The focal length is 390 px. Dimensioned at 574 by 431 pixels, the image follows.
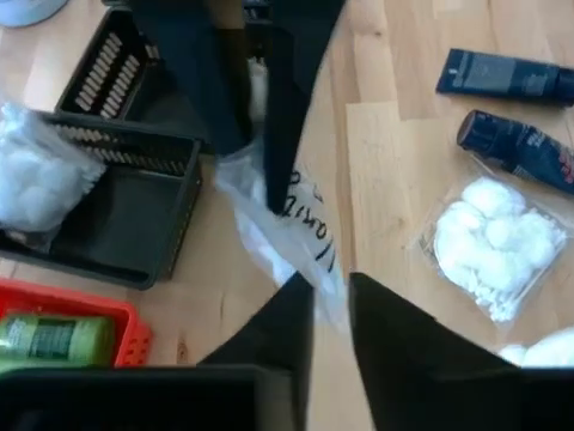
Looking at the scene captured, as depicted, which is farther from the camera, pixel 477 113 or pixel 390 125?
pixel 390 125

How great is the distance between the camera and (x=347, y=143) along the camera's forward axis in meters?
0.318

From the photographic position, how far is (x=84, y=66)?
12.25 inches

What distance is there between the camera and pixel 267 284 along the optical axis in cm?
28.5

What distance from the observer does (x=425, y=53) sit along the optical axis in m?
0.339

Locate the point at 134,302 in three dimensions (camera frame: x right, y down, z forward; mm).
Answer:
(-115, 66, 293)

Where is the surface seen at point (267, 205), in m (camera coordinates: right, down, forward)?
(-0.006, -0.003, 0.115)

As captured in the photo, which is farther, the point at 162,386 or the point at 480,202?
the point at 480,202

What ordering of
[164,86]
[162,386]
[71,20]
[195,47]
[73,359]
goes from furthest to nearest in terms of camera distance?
[71,20], [164,86], [73,359], [195,47], [162,386]

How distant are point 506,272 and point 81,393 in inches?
10.44

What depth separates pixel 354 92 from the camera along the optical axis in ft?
1.096

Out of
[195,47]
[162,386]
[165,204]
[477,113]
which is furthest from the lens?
[165,204]

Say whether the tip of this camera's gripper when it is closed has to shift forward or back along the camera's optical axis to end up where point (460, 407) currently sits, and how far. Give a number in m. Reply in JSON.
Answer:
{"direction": "back", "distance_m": 0.062}

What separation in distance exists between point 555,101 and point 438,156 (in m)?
0.098

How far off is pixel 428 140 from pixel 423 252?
0.093 metres

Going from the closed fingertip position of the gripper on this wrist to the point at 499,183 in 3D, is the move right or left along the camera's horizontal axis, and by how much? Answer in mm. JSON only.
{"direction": "right", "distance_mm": 140}

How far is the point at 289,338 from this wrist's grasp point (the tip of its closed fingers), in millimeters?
43

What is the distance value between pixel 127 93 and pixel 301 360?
0.350 m

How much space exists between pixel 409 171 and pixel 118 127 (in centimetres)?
22.0

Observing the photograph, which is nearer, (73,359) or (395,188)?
(73,359)

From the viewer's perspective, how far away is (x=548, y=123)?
30.2 cm

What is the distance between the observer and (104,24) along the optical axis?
325 mm

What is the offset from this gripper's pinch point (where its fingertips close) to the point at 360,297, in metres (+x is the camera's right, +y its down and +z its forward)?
(0.004, -0.001, -0.021)

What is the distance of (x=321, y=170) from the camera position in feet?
1.024

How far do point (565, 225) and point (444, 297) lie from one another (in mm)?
104

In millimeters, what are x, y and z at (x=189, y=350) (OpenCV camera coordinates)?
(-69, 96, 276)

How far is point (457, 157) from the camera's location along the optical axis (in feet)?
0.990
